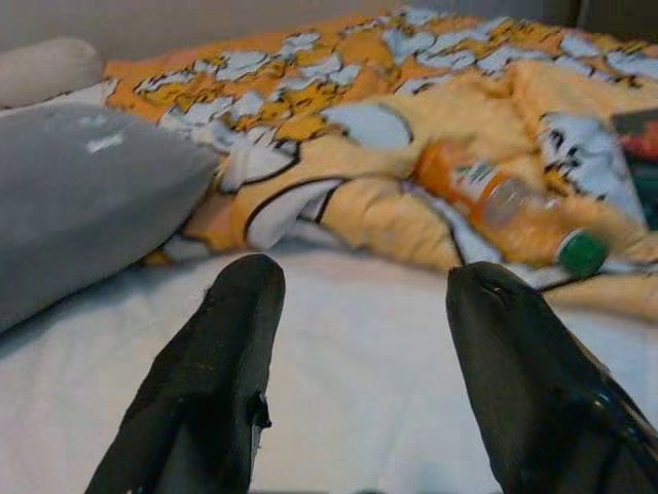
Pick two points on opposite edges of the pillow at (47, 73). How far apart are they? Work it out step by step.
Physical span ≈ 12.1 cm
Endpoints: (40, 43), (54, 96)
Apparent span = sqrt((54 - 40)^2 + (96 - 43)^2) = 55 px
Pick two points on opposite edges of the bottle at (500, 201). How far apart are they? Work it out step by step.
Physical span ≈ 17.4 cm
Endpoints: (431, 143), (587, 276)
Apparent span = sqrt((587 - 431)^2 + (276 - 143)^2) = 205 px
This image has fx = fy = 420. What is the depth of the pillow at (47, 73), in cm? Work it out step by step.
Distance = focal length * physical span / apparent span = 420 * 12.1 / 55 = 92.4 cm
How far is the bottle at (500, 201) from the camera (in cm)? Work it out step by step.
Distance = focal length * physical span / apparent span = 420 * 17.4 / 205 = 35.6 cm
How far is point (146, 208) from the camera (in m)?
0.350
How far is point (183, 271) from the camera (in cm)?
40.2
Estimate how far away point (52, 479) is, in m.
0.264
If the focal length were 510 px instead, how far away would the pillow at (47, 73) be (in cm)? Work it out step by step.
Distance = focal length * physical span / apparent span = 510 * 12.1 / 55 = 112.2 cm
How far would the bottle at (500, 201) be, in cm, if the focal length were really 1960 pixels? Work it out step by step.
Distance = focal length * physical span / apparent span = 1960 * 17.4 / 205 = 166.4 cm
